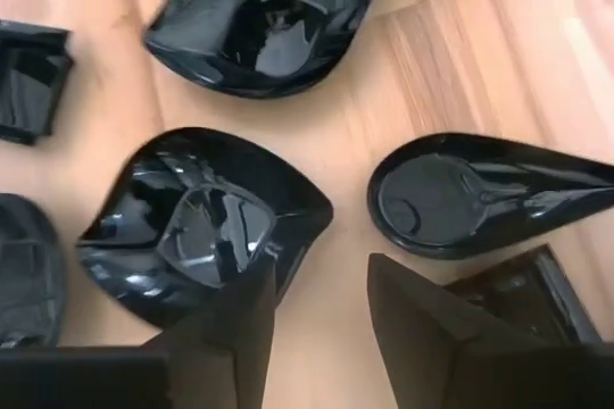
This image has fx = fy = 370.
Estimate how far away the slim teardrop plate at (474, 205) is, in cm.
13.8
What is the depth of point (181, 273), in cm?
15.0
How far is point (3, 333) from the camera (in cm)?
16.8
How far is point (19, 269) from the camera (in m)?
0.171
